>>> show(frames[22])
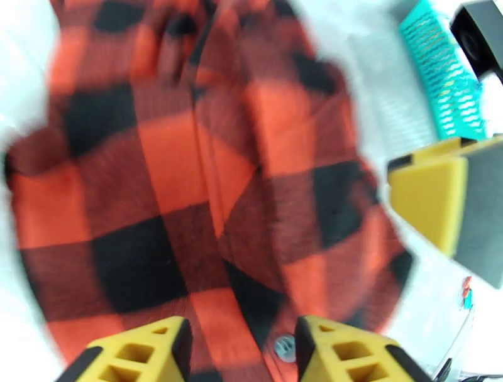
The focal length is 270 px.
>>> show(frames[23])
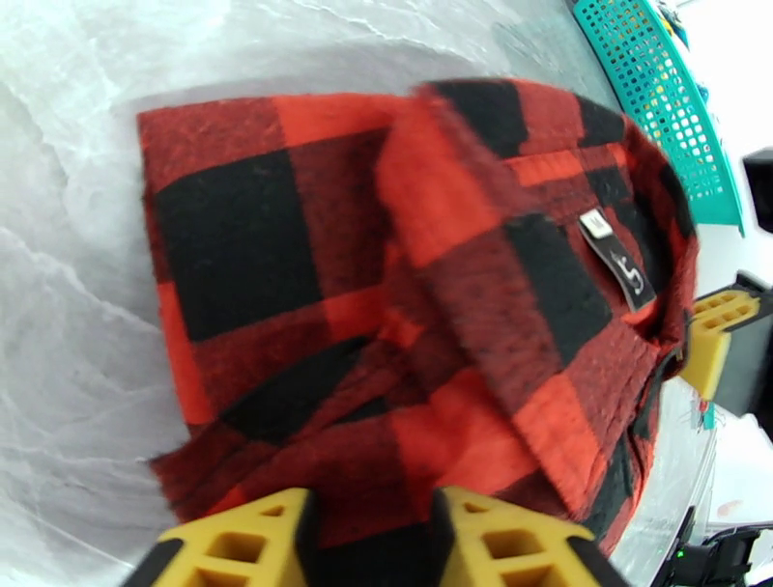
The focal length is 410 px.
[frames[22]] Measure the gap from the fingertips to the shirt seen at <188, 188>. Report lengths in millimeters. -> 70
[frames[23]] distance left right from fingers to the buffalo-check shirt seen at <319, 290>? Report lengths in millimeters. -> left by 17
